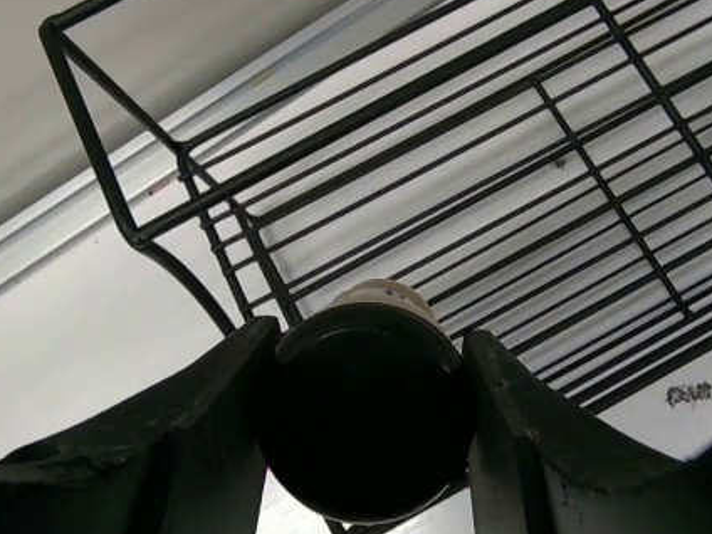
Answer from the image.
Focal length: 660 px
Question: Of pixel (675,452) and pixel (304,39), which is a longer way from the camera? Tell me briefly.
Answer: Comparing pixel (304,39) and pixel (675,452), the more distant object is pixel (304,39).

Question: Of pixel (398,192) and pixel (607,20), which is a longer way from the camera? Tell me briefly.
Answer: Comparing pixel (607,20) and pixel (398,192), the more distant object is pixel (398,192).

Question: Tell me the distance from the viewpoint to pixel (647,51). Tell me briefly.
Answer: From where the picture was taken, pixel (647,51) is about 440 millimetres away.

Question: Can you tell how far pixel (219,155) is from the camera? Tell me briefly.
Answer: Pixel (219,155) appears at a camera distance of 475 millimetres.

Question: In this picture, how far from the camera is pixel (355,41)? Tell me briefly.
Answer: In camera coordinates, pixel (355,41) has a depth of 486 millimetres.

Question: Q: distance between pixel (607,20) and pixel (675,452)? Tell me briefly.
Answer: A straight line from pixel (607,20) to pixel (675,452) would be 256 millimetres long.

